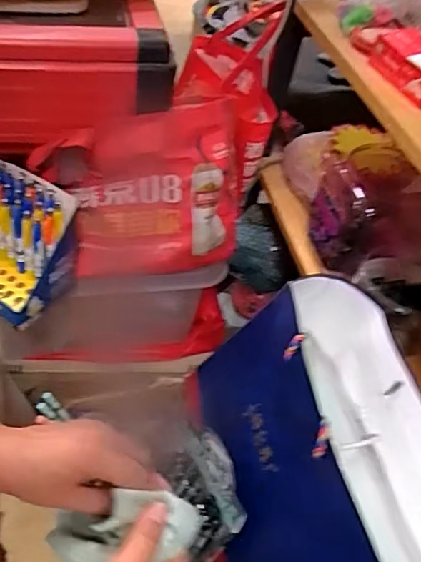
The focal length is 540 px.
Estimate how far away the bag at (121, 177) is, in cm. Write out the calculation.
Edges: (27, 167), (233, 117)
Physical span ≈ 27.3 cm
Span in the image = √((233 - 27)² + (167 - 117)²) = 212 px
Distance from the camera = focal length × physical span / span in the image = 540 × 27.3 / 212 = 69.5 cm
